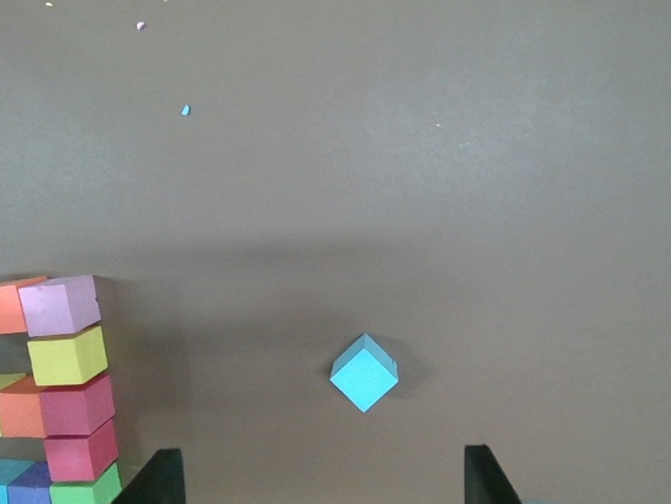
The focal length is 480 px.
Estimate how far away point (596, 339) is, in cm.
60.3
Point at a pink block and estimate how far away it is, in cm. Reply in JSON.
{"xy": [75, 458], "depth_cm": 61.2}
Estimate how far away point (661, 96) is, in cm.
54.7
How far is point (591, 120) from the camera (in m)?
0.56
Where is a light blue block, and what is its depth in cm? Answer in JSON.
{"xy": [363, 372], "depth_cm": 56.6}
